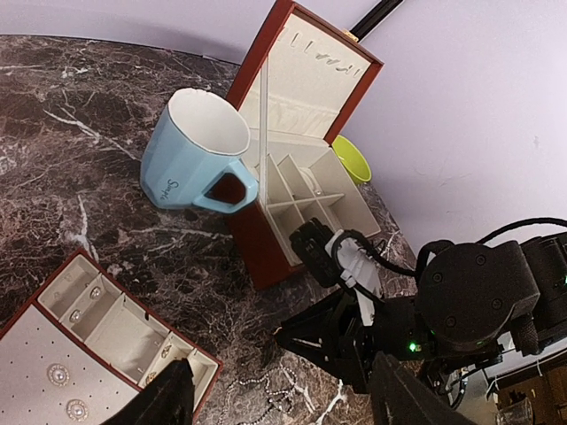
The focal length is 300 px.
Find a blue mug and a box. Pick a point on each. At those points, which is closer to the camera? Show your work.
Blue mug: at (198, 159), depth ≈ 23.8 cm
Box: at (304, 77), depth ≈ 37.0 cm
Compare the depths: 23.8 < 37.0
Closer: blue mug
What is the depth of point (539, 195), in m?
0.507
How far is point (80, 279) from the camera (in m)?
0.202
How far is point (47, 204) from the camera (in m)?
0.225
